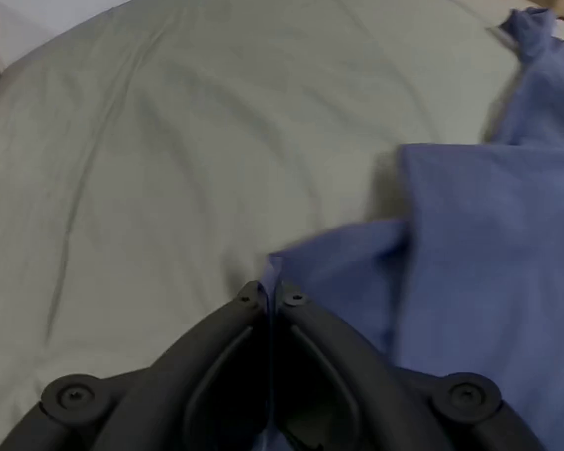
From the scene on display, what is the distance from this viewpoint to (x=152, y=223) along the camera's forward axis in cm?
15.1

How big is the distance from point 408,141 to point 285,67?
129mm

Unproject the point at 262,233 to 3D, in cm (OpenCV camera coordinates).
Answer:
(-1.0, 0.4, 14.2)

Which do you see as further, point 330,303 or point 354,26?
point 354,26

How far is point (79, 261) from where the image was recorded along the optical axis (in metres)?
0.14

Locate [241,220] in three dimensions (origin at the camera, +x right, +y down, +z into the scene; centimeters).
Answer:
(-2.1, -0.2, 14.7)

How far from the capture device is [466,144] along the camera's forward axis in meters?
0.16

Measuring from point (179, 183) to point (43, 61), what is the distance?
1.978 ft

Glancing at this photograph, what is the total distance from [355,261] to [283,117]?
0.11 m

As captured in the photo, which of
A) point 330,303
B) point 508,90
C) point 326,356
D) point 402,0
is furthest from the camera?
point 402,0

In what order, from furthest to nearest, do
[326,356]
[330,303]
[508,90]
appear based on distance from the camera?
[508,90] → [330,303] → [326,356]

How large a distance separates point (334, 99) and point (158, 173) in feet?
0.45

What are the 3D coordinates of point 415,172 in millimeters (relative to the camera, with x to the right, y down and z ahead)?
(72, -26, 138)

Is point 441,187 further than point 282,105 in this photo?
No

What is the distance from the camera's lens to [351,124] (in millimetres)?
174

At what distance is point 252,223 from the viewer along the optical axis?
14.6 cm

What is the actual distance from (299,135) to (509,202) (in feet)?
0.44

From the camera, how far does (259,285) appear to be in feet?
0.36

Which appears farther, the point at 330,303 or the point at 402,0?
the point at 402,0

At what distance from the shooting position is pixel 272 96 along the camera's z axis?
0.652 feet

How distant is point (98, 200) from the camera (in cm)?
16.4

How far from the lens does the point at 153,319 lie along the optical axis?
12.4 cm

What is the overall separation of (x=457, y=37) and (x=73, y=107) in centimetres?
45.6
